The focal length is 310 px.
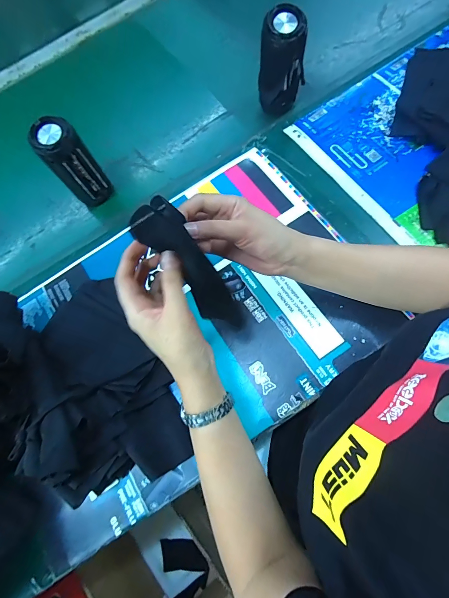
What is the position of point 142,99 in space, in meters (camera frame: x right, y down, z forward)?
(-0.165, -0.404, 0.626)

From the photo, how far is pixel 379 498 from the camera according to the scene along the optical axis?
0.604 feet

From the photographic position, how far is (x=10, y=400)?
336 millimetres

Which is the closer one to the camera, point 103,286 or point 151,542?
point 103,286

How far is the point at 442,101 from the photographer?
1.502 ft

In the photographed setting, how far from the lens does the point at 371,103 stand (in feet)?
1.724

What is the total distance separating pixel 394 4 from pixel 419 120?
1.031 ft

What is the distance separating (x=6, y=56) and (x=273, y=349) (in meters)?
1.040

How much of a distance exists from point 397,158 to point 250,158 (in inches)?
9.17

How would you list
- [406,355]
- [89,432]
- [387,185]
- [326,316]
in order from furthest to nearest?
[387,185] → [326,316] → [89,432] → [406,355]

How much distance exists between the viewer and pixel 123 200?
22.12 inches

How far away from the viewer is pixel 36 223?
55.9 cm

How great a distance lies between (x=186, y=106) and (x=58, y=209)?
0.308 m

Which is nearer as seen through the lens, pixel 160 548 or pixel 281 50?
pixel 281 50

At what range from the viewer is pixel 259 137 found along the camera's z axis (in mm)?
536

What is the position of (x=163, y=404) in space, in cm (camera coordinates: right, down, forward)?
(-7.9, 13.8, 40.1)

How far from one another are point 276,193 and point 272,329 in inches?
8.78

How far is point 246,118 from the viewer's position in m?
0.578

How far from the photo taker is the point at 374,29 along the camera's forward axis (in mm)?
591

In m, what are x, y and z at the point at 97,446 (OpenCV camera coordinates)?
(-0.150, 0.174, 0.365)

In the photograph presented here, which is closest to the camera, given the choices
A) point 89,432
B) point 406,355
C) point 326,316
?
point 406,355

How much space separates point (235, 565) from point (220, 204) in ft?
1.134

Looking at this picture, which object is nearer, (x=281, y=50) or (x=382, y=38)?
(x=281, y=50)
